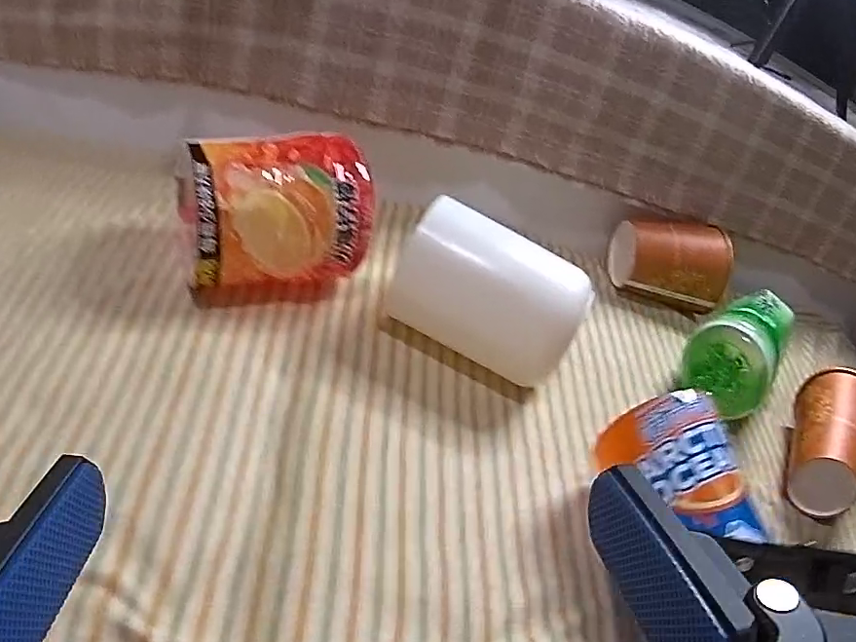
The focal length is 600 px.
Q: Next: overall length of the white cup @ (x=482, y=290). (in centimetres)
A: Roughly 9.6 centimetres.
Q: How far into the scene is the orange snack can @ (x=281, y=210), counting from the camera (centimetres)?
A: Roughly 29.5 centimetres.
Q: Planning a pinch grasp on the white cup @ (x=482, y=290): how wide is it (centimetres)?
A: Roughly 6.9 centimetres.
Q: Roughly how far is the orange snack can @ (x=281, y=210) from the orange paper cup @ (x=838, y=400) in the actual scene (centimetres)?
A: Roughly 37.3 centimetres.
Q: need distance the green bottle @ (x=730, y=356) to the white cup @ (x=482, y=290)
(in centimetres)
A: Roughly 17.9 centimetres.
